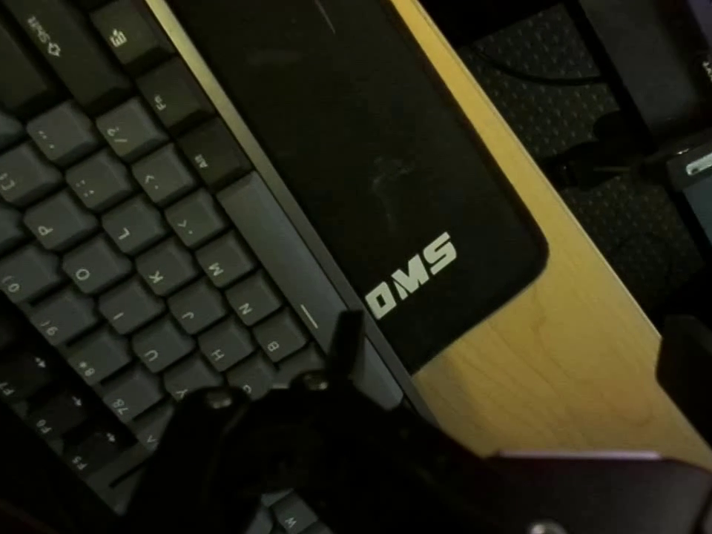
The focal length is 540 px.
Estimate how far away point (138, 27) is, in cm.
18.8
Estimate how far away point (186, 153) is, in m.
0.197
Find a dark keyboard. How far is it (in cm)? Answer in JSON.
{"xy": [127, 259], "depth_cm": 20.1}
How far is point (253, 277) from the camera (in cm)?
21.2
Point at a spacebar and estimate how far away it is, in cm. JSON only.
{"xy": [274, 248], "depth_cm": 21.1}
